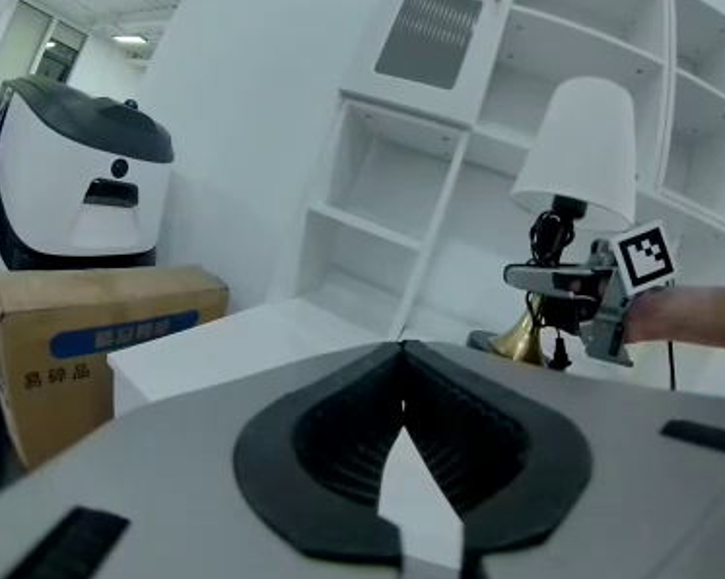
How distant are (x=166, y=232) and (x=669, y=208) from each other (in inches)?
60.23

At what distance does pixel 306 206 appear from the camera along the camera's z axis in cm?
61.3

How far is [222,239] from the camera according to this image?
94.5cm

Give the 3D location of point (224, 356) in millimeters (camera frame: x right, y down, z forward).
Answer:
(-215, 111, 463)

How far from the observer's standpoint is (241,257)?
36.64 inches

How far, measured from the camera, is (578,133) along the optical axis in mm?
238

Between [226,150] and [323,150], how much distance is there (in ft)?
1.73

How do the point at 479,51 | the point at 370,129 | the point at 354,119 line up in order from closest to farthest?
the point at 479,51
the point at 354,119
the point at 370,129

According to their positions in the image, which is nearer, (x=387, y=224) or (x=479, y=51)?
(x=479, y=51)

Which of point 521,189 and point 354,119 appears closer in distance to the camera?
point 521,189

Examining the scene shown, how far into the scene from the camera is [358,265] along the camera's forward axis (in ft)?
2.78

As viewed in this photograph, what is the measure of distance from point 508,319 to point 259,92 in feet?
3.49

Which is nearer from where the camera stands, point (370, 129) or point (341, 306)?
point (370, 129)

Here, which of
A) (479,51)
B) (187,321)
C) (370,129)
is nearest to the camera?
(479,51)

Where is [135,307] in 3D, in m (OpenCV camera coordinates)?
(-0.525, 0.069, 0.624)

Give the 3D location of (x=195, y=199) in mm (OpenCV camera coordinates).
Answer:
(-607, -293, 962)

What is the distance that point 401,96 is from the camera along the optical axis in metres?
0.49

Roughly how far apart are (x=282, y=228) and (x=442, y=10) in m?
0.72

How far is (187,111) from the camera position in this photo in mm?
929

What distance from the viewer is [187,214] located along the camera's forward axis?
0.98 meters

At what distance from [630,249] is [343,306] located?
26.19 inches

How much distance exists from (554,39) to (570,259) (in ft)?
1.90

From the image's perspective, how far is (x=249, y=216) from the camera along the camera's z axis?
0.90 m
